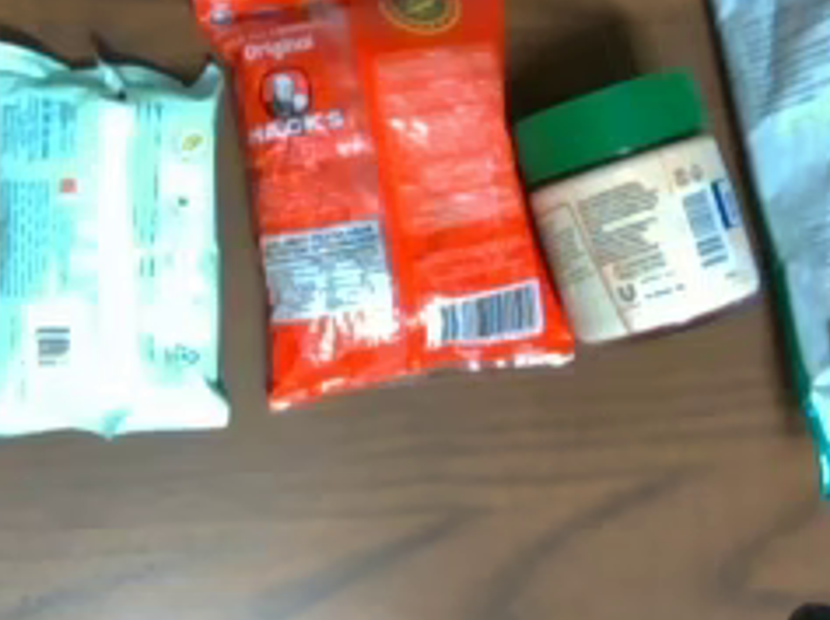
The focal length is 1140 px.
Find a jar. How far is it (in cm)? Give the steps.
Position in the image: (635, 208)
Edges: (594, 91), (675, 323)
Span in pixels = √((675 - 594)² + (323 - 91)²) = 246 px
Physical span ≈ 8.1 cm
Distance from the camera = focal length × physical span / span in pixels = 1140 × 8.1 / 246 = 37.5 cm
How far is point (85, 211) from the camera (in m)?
0.383
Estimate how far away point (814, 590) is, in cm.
44.4
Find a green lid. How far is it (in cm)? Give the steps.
Position in the image: (635, 117)
Edges: (516, 153), (699, 95)
Span in pixels = √((699 - 516)² + (153 - 95)²) = 192 px
Physical span ≈ 6.3 cm
Distance from the camera = focal length × physical span / span in pixels = 1140 × 6.3 / 192 = 37.4 cm
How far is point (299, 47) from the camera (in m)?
0.392
